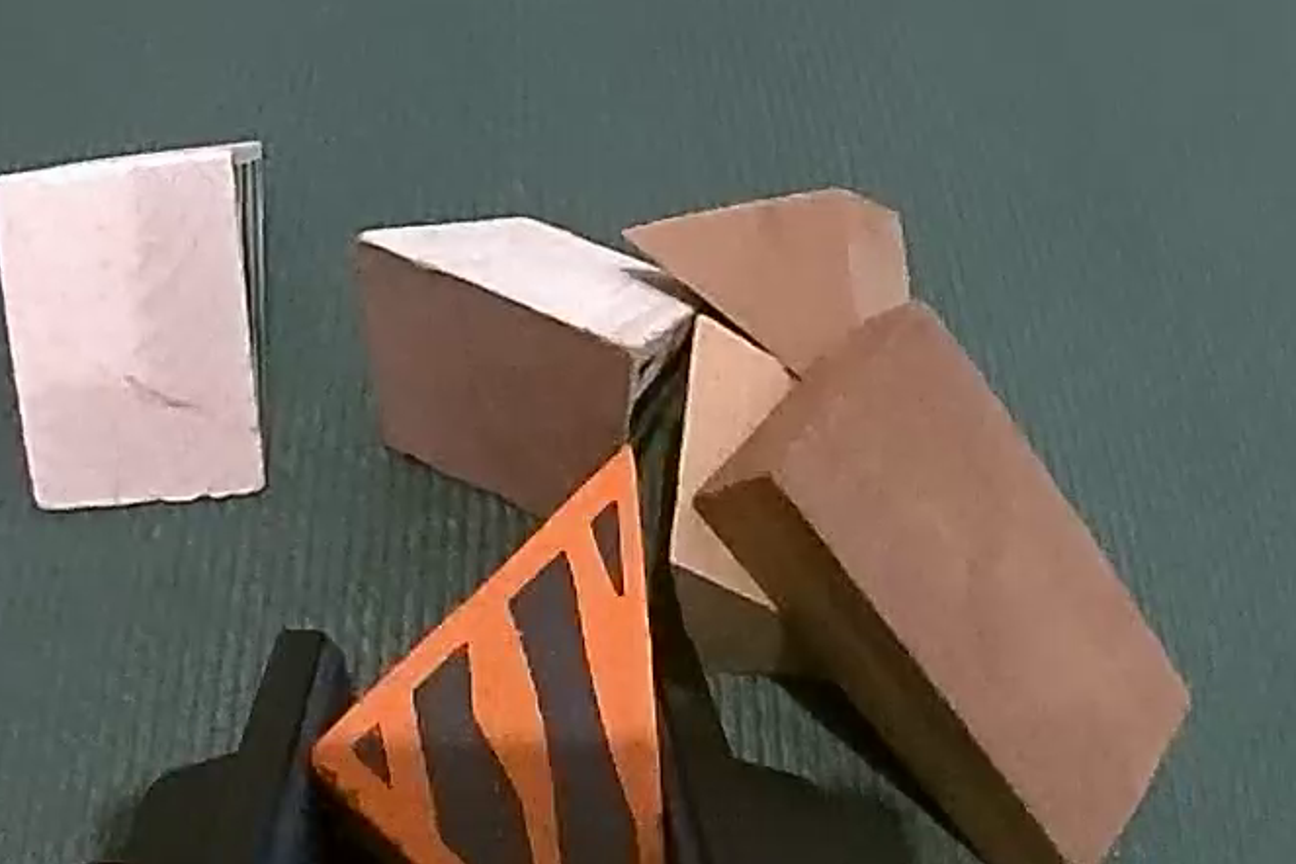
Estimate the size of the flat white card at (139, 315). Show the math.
True size ≈ 4.2 cm
Endpoints: (122, 156), (159, 502)
Size in the image = sqrt((159 - 122)^2 + (502 - 156)^2) = 348 px
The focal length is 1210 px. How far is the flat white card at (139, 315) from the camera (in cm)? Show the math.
Depth = focal length * true size / size in the image = 1210 * 4.2 / 348 = 14.6 cm
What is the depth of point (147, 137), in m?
0.179
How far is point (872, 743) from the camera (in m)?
0.122
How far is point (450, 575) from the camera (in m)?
0.137
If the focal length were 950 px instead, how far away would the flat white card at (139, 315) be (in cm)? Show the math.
Depth = focal length * true size / size in the image = 950 * 4.2 / 348 = 11.5 cm
